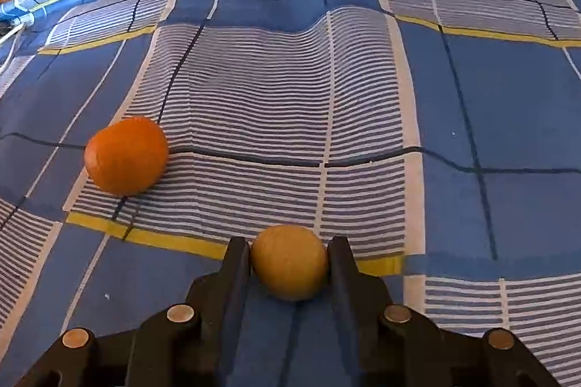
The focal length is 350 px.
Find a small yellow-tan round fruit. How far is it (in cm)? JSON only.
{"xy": [289, 268], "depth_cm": 10.7}
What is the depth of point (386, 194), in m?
0.134
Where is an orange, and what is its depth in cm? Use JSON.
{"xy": [126, 155], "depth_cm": 14.3}
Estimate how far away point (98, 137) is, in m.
0.148
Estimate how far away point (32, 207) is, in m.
0.164
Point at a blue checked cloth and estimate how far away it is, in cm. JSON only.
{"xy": [494, 127], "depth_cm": 15.2}
